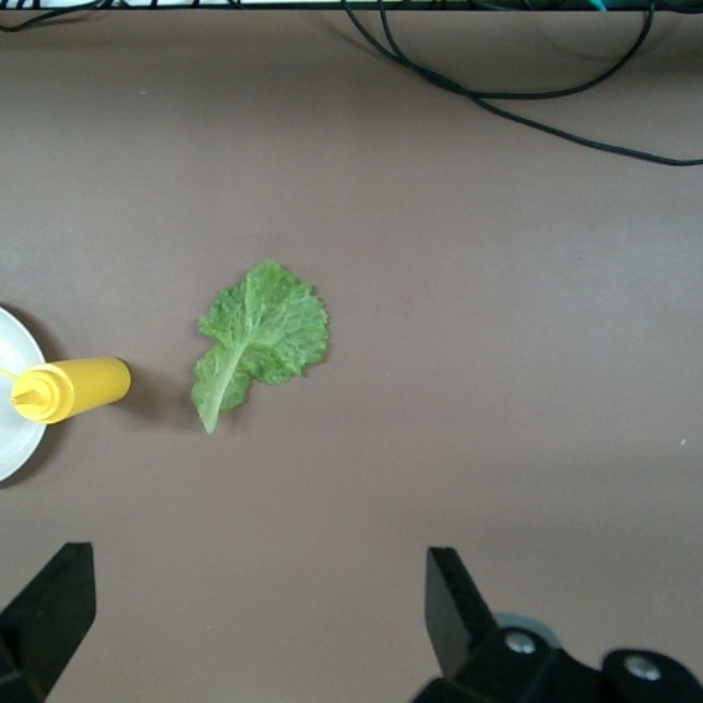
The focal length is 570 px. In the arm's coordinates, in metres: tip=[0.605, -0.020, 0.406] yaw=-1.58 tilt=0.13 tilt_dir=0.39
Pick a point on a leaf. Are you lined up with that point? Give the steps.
Leaf: at (264, 322)
Where the gripper would land: (309, 415)
Gap right in the image ~ -0.043 m
Gap up in the image ~ 0.093 m
Image right, in the arm's axes = (cos(yaw), sin(yaw)) = (cos(-1.58), sin(-1.58)) = (-0.009, -1.000)
Image up, in the arm's axes = (-sin(yaw), cos(yaw)) = (1.000, -0.009)
Move = gap right * image right + gap up * image up = -0.043 * (-0.009, -1.000) + 0.093 * (1.000, -0.009) = (0.093, 0.042) m
New position = tip + move = (0.605, -0.020) + (0.093, 0.042) = (0.698, 0.022) m
Distance to move = sqrt(0.093**2 + 0.042**2) = 0.102 m
Lined up (within 0.02 m)? 0.102 >= 0.02, so no
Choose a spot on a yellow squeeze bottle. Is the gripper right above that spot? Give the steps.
Yellow squeeze bottle: at (56, 391)
Where the gripper would land: (309, 415)
Gap right in the image ~ -0.190 m
Gap up in the image ~ 0.034 m
Image right, in the arm's axes = (cos(yaw), sin(yaw)) = (cos(-1.58), sin(-1.58)) = (-0.009, -1.000)
Image up, in the arm's axes = (-sin(yaw), cos(yaw)) = (1.000, -0.009)
Move = gap right * image right + gap up * image up = -0.190 * (-0.009, -1.000) + 0.034 * (1.000, -0.009) = (0.036, 0.190) m
New position = tip + move = (0.605, -0.020) + (0.036, 0.190) = (0.641, 0.170) m
Distance to move = sqrt(0.036**2 + 0.190**2) = 0.193 m
Lined up (within 0.02 m)? 0.193 >= 0.02, so no
